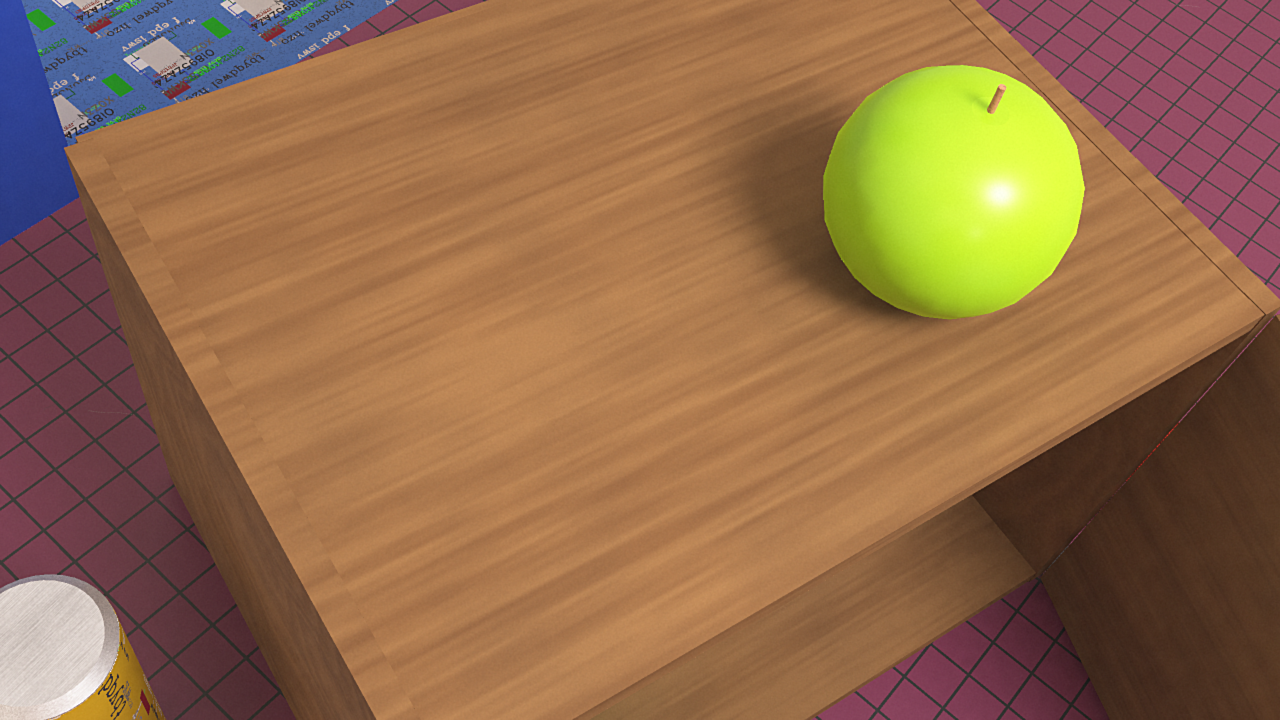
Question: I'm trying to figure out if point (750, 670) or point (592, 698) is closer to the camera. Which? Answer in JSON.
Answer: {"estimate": "point (592, 698)"}

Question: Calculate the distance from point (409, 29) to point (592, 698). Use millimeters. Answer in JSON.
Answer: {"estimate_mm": 264}

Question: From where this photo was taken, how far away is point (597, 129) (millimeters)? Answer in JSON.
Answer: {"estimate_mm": 491}

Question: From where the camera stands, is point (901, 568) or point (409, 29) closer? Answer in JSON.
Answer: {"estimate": "point (409, 29)"}

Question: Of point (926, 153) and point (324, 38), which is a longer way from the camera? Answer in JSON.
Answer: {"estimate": "point (324, 38)"}

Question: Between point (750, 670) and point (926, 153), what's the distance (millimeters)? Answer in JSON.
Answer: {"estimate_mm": 294}

